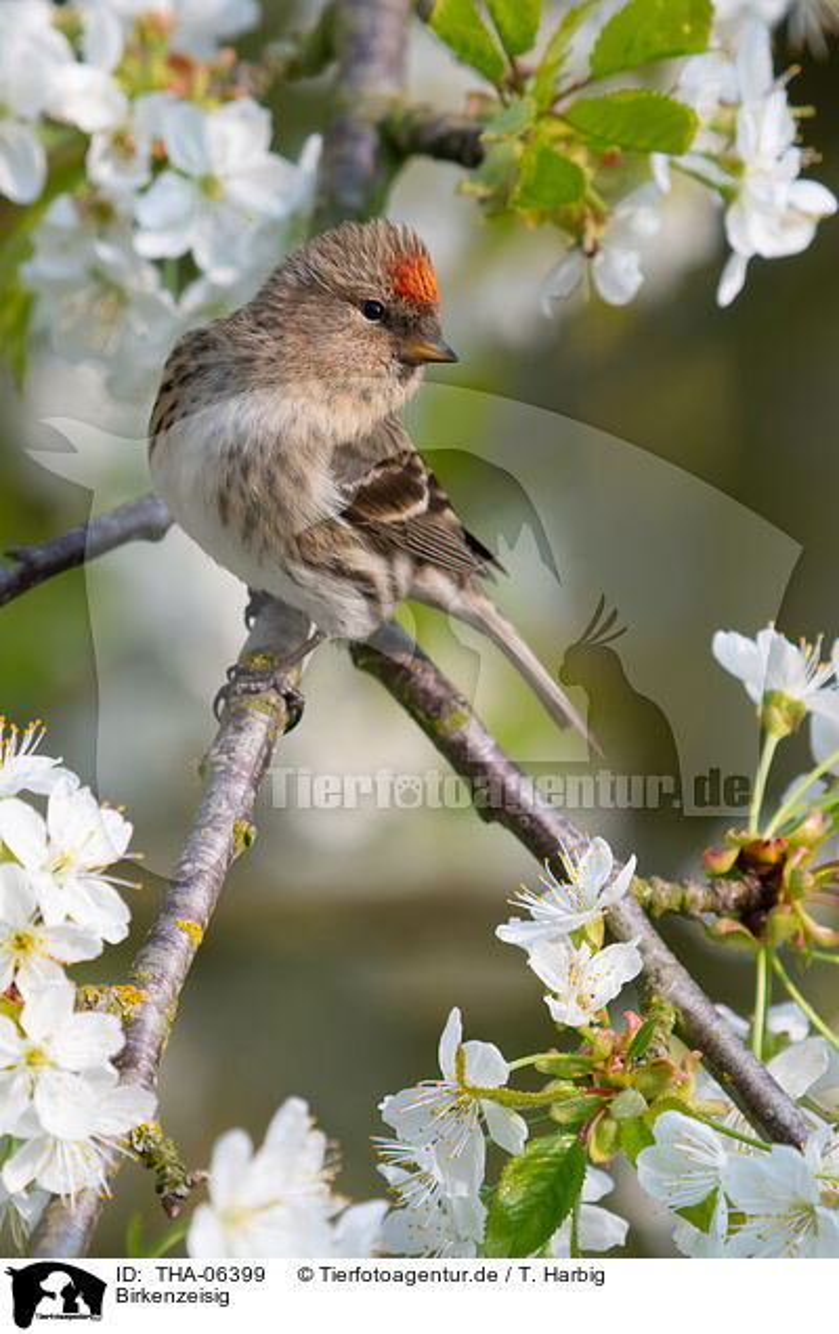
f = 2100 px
(1) Is the spot at [498, 359] less than 40 inches away from where the picture was taken? Yes or no?
Solution: yes
(2) So how far away from us is the common redpoll bird at [326, 447] in this picture, in inches?
Solution: About 17.2 inches from the camera.
(3) Can you tell how far the spot at [642, 24] is from the camera, in inches?
Solution: Depth: 14.8 inches.
(4) Say the depth of the spot at [772, 579]. Answer in inches.
Solution: 17.6 inches.
(5) distance from camera to the spot at [407, 472], in inches?
Solution: It's about 17.2 inches away.
(6) Estimate the true distance between the common redpoll bird at [326, 447] and the spot at [772, 579]. Answer in inches.
Solution: Around 3.9 inches.
